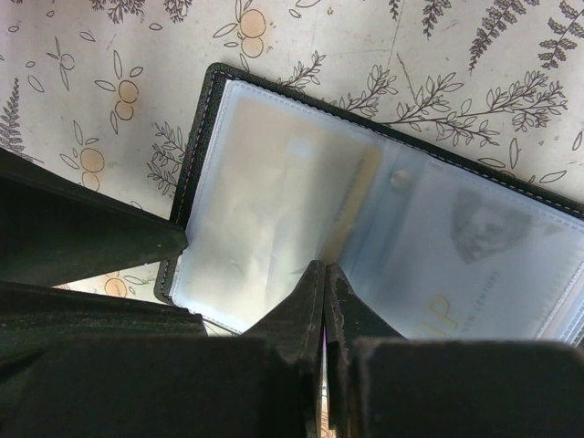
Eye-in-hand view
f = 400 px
Query: Depth reading at the point at (494,78)?
Result: 12.2 cm
Query: Assess if the point at (544,166) is at a larger distance from the camera than the point at (250,53).
Result: Nope
Query: Tell me the distance from the camera to the point at (467,147).
Result: 12.9 cm
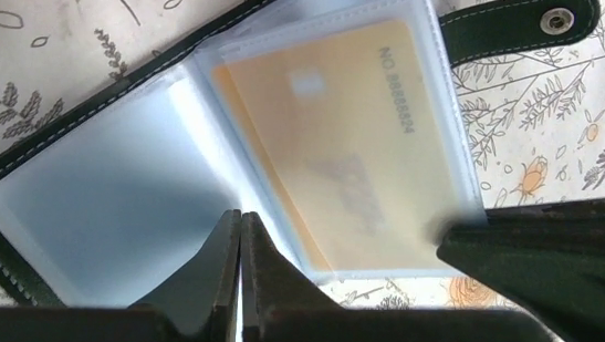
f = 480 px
Query: Depth reading at the point at (1,176)?
Result: 11.4 cm
Query: Assess if the point at (463,185) is at a larger distance from the camera than the point at (561,35).
Result: Nope
Query: Tell me the distance from the camera to the point at (8,6).
Result: 10.8 cm
